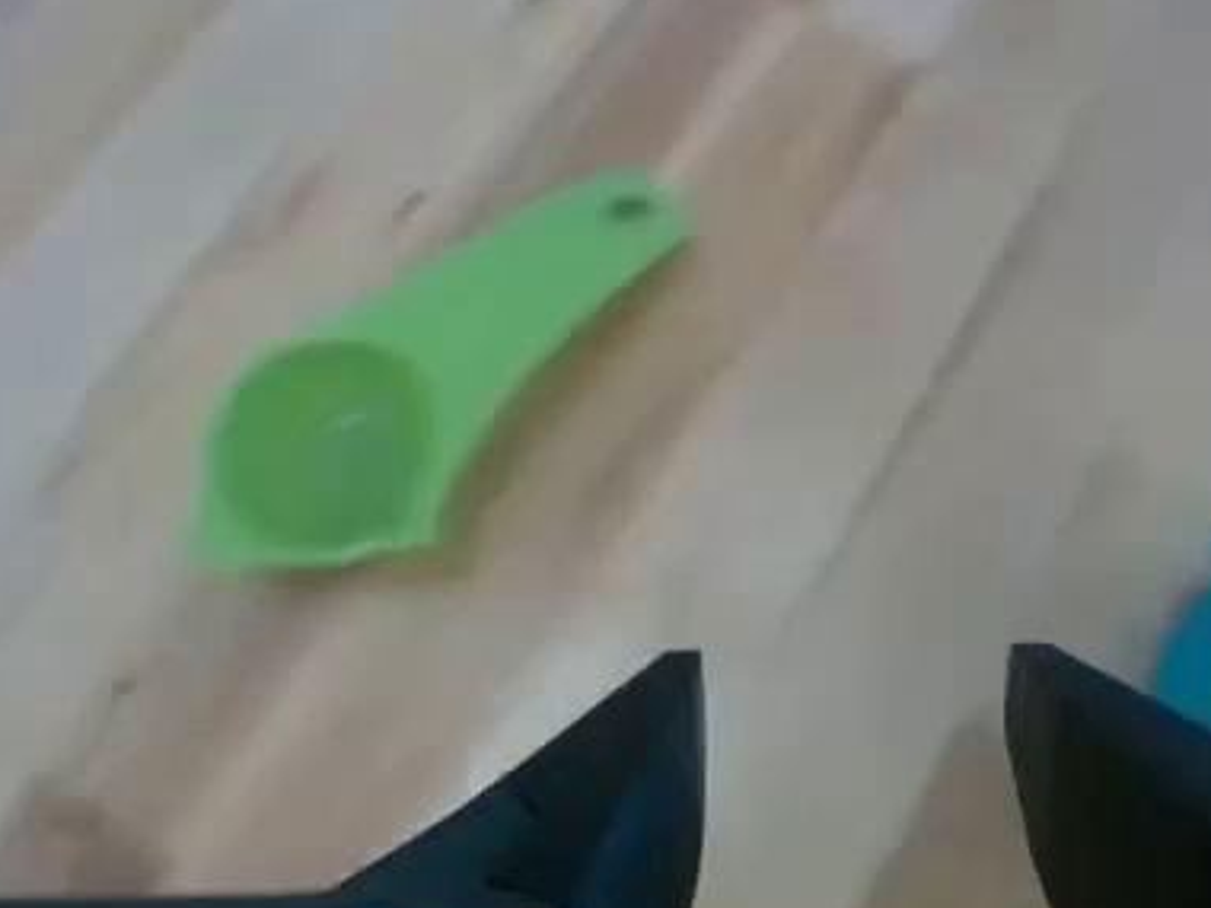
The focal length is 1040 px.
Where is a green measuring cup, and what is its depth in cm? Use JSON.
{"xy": [355, 422], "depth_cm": 23.3}
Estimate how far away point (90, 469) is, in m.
0.24
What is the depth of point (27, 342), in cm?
24.7
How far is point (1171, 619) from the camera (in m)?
0.23
